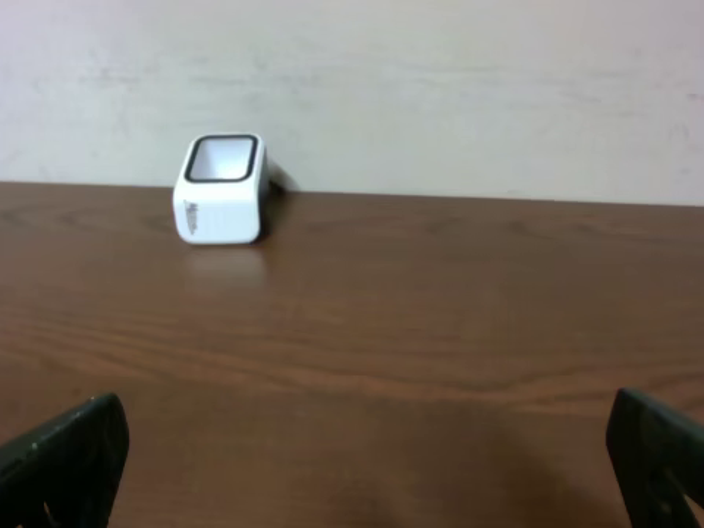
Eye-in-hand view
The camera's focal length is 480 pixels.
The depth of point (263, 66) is 55.4 centimeters.
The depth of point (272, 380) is 34.0 centimeters.
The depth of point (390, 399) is 32.2 centimeters.
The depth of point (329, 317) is 40.0 centimeters.
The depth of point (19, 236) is 54.0 centimeters.
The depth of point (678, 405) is 30.7 centimeters.
